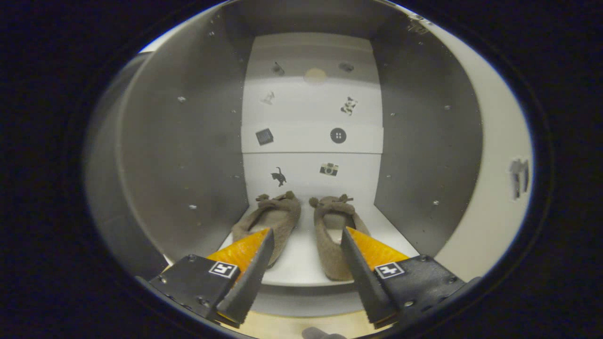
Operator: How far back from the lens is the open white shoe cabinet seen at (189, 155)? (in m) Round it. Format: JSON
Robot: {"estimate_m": 0.15}
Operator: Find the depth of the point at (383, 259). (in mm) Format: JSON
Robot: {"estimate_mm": 80}
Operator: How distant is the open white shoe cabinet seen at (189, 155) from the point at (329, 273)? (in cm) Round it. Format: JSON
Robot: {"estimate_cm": 24}
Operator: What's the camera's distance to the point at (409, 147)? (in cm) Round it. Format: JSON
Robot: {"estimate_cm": 24}
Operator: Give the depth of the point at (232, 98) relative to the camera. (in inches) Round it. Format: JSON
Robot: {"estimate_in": 10}
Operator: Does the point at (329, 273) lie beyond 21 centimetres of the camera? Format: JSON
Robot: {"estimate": false}
